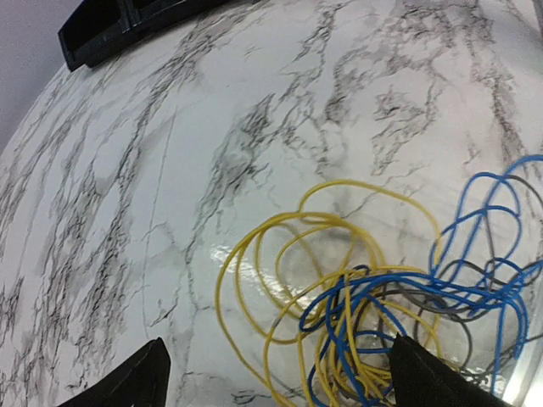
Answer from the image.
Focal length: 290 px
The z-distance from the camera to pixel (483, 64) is 16.9 centimetres.
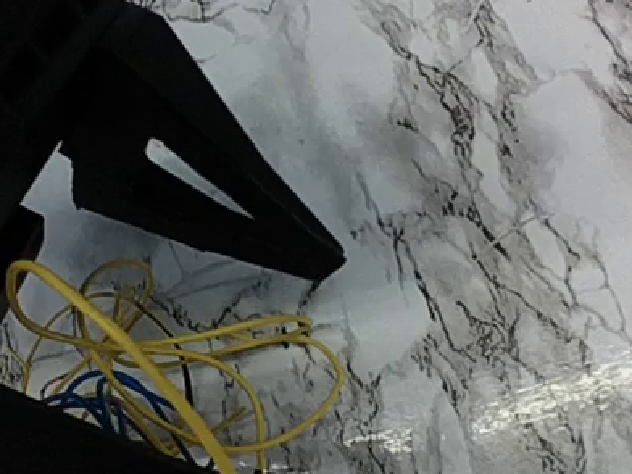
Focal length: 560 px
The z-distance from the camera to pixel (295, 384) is 17.4 centimetres.
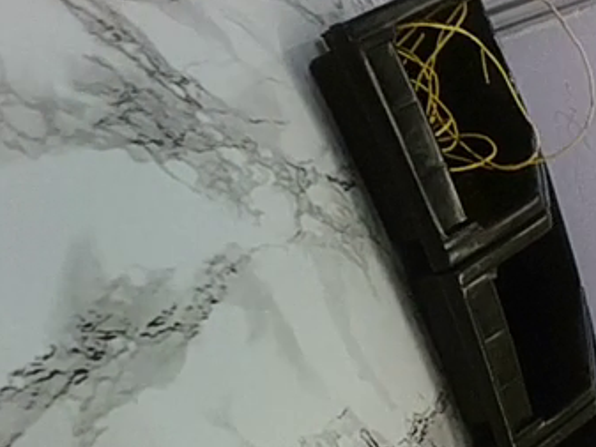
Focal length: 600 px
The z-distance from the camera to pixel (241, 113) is 21.2 centimetres.
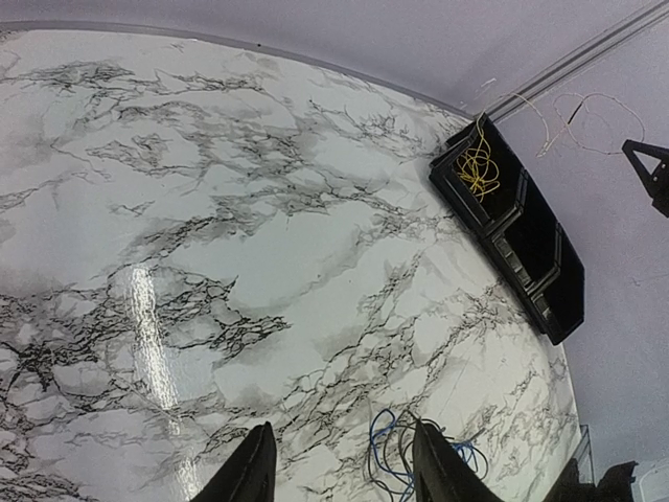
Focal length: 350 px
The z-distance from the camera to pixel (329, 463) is 25.6 centimetres.
